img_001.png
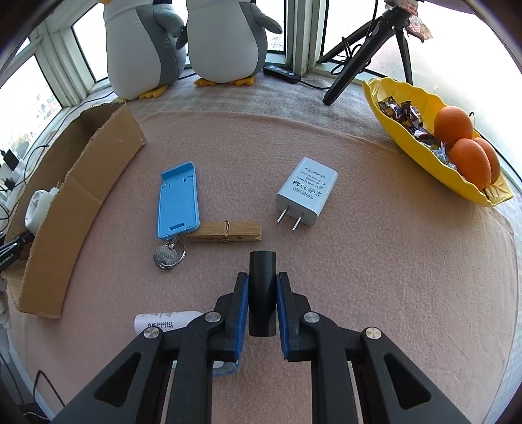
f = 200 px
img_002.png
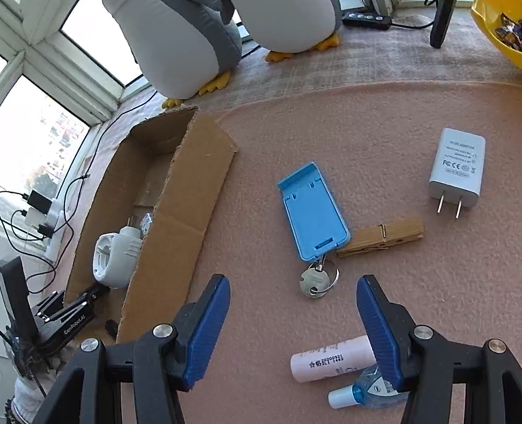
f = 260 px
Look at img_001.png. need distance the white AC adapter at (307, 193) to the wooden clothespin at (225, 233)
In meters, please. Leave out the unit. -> 0.067
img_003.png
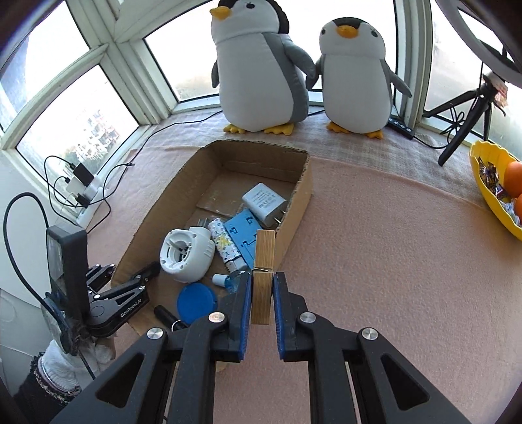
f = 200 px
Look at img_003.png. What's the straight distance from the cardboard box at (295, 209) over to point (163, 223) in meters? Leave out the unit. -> 0.180
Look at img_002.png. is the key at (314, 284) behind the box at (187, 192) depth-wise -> no
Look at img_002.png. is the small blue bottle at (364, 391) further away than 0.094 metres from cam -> yes
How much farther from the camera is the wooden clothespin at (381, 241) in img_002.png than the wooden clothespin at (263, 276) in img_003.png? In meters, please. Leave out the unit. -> 0.037
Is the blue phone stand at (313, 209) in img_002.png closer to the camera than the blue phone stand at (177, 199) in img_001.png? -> no
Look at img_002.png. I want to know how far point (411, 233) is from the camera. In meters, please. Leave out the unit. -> 0.144
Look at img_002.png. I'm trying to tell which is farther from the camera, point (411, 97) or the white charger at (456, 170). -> point (411, 97)
